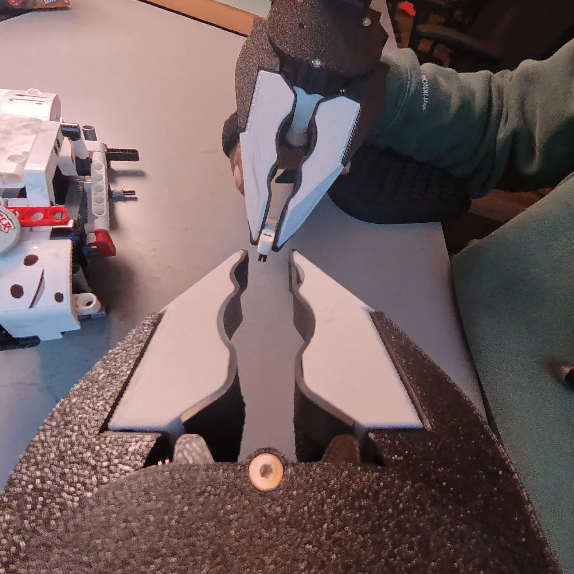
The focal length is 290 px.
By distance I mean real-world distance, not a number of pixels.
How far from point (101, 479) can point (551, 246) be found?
0.908 ft

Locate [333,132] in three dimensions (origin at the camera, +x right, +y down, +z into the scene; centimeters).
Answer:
(2.7, -9.3, 17.8)

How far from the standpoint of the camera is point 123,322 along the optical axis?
0.184 m

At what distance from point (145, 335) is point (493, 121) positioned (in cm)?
40.7

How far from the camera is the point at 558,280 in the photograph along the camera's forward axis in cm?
20.0

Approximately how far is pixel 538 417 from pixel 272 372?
15.9cm

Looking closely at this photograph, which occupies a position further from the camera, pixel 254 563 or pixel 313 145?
pixel 313 145

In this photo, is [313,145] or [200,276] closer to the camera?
[313,145]

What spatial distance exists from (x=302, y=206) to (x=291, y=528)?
0.154m

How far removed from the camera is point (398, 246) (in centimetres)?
29.7

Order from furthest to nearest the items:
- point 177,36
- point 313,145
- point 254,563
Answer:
point 177,36 > point 313,145 > point 254,563

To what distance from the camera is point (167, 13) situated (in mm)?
499

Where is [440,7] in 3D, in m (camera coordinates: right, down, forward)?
(0.559, -1.029, 1.104)

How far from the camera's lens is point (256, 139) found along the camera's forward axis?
0.172 metres

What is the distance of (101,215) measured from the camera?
0.562 feet

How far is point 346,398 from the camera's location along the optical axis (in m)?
0.070

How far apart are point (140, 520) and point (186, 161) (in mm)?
305

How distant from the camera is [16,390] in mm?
150

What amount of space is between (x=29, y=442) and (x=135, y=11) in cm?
64.1

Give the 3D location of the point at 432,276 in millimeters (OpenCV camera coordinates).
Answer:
(137, -10, 284)

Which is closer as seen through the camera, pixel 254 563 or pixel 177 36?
pixel 254 563

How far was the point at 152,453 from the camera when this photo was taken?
5.7 cm

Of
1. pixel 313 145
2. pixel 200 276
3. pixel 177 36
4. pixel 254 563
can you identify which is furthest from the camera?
pixel 177 36
